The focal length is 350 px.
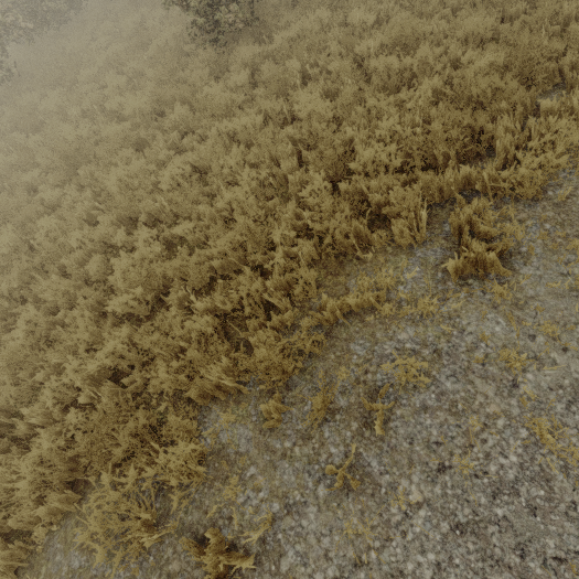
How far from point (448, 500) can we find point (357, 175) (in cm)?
382

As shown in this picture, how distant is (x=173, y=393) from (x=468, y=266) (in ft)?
12.2

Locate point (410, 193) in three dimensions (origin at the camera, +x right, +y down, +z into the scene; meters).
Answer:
(1.44, -1.14, 4.07)

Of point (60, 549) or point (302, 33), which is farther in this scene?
point (302, 33)

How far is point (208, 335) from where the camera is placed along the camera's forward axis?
4.10 m

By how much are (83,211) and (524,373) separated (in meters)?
7.30

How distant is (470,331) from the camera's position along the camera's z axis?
3.52 metres

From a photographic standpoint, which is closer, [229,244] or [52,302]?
[229,244]

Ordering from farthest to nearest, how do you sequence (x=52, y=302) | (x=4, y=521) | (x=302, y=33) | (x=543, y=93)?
(x=302, y=33), (x=52, y=302), (x=543, y=93), (x=4, y=521)

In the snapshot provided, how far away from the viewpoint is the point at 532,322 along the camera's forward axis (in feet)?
11.1

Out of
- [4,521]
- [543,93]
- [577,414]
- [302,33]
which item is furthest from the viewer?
[302,33]

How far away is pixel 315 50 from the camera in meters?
6.96

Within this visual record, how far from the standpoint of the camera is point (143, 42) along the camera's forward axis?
10.1m

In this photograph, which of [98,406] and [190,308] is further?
[190,308]

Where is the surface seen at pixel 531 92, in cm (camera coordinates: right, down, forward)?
(334, -274, 464)

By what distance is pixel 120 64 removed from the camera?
10258mm

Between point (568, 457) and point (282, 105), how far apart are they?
6495 millimetres

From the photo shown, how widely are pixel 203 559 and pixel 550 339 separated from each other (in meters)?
3.51

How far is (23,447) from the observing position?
477 centimetres

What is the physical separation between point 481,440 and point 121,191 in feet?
21.9

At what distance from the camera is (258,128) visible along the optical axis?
6057mm

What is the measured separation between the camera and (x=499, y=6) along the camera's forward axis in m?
5.98

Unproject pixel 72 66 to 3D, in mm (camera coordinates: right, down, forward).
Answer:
(-6909, -7121, 10948)
